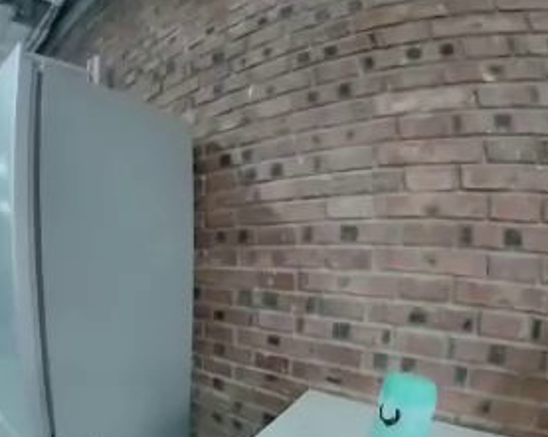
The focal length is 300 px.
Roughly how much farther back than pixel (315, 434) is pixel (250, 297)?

roughly 32.3 cm

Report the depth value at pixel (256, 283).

roughly 84.6 cm

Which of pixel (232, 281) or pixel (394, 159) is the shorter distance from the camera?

pixel (394, 159)

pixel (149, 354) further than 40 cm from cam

yes

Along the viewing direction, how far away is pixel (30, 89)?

roughly 44.6 cm

